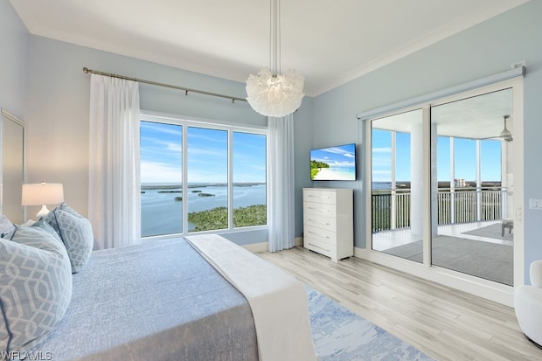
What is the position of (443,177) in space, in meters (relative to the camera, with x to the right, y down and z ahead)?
(2.29, -0.03, 3.22)

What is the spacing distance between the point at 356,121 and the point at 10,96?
4.28 m

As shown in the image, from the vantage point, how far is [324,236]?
13.4ft

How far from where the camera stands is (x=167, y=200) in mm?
3794

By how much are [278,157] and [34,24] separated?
355 cm

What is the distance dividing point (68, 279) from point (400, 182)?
13.2 feet

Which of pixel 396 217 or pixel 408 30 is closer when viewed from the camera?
pixel 408 30

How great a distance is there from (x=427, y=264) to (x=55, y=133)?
4929mm

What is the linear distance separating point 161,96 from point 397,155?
371 centimetres

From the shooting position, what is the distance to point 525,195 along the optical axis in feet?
7.66

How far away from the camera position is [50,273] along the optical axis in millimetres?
1112

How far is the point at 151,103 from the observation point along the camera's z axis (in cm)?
351

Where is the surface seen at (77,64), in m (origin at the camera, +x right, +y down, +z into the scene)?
(-2.44, -1.47, 3.06)

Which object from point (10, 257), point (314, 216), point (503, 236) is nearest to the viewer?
point (10, 257)

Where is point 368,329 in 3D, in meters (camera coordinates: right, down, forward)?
(0.84, 1.28, 2.09)

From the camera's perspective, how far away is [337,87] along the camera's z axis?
14.3 feet

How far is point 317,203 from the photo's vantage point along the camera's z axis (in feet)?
13.9

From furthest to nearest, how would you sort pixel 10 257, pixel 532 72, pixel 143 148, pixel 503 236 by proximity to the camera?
pixel 143 148 → pixel 503 236 → pixel 532 72 → pixel 10 257

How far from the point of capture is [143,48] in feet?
10.9

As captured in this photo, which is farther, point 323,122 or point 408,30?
point 323,122

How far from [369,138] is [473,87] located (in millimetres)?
1493

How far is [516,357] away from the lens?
1.74 m

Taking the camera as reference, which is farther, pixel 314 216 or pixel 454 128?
pixel 314 216
